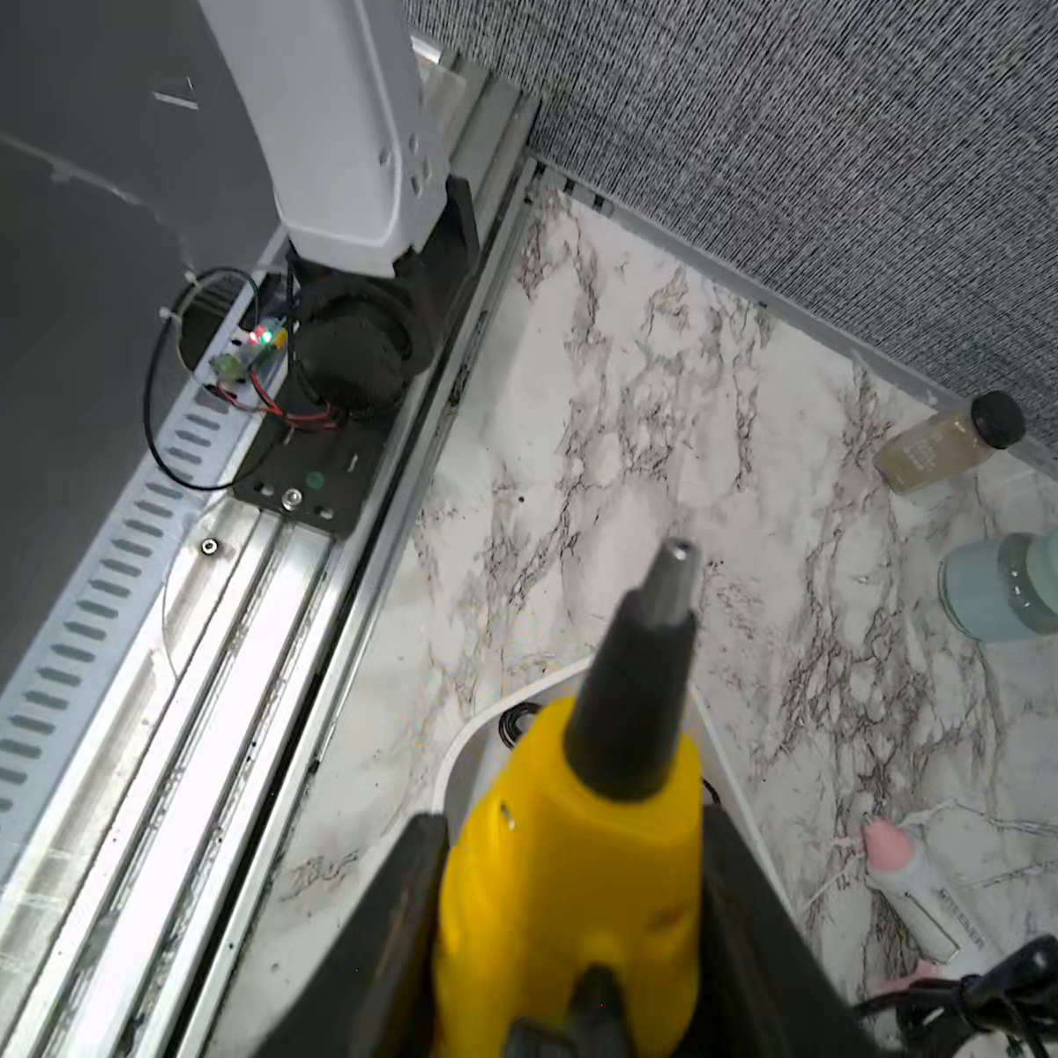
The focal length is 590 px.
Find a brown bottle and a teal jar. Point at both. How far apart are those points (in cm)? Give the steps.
Brown bottle: at (947, 439), depth ~ 49.3 cm
Teal jar: at (1031, 583), depth ~ 45.8 cm
Difference in the image plane ~ 11.6 cm
Depth difference = 49.3 - 45.8 = 3.5 cm
Total distance = sqrt(difference in the image plane**2 + depth difference**2) = sqrt(11.6**2 + 3.5**2) = 12.1 cm
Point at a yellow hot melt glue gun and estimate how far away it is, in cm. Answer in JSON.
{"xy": [568, 880], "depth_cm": 6.8}
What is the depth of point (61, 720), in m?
0.291
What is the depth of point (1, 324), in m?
0.346
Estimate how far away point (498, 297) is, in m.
0.468
